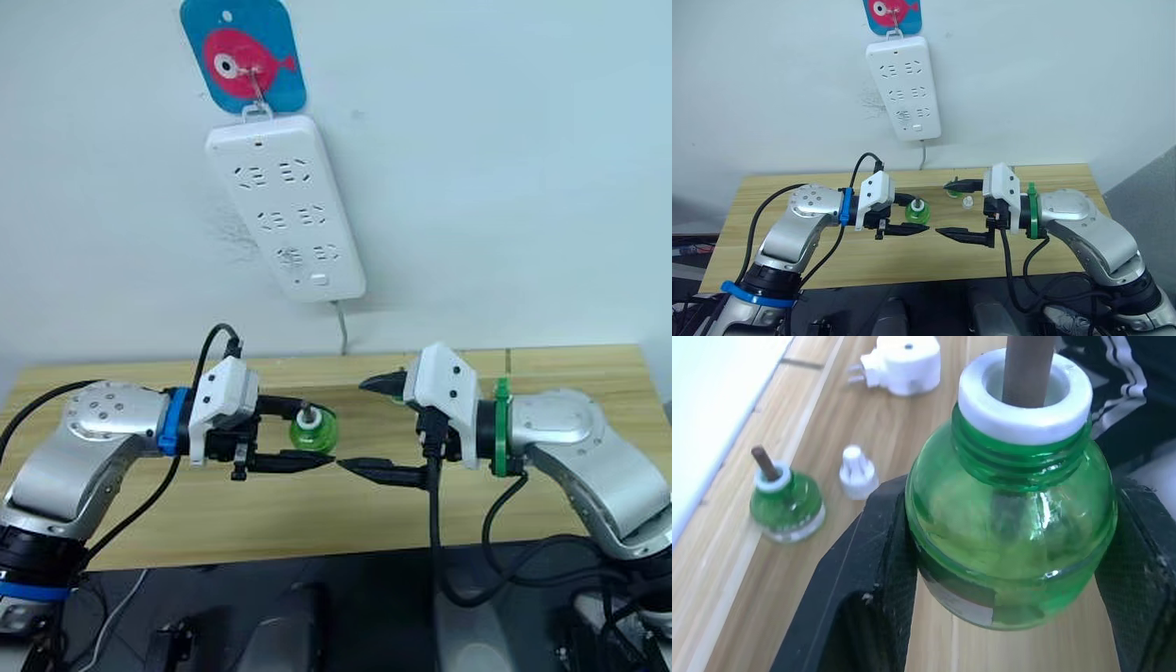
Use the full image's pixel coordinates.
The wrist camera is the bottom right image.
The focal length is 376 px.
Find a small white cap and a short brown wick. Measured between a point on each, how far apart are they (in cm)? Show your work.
Small white cap: at (858, 472), depth ≈ 25.6 cm
Short brown wick: at (764, 462), depth ≈ 20.7 cm
Gap in the image plane ≈ 3.9 cm
Depth gap = 25.6 - 20.7 = 4.9 cm
Straight-line distance = √(gap in the image plane² + depth gap²) = √(3.9² + 4.9²) = 6.3 cm
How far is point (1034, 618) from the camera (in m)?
0.075
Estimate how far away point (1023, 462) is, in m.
0.061
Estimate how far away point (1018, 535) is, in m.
0.065
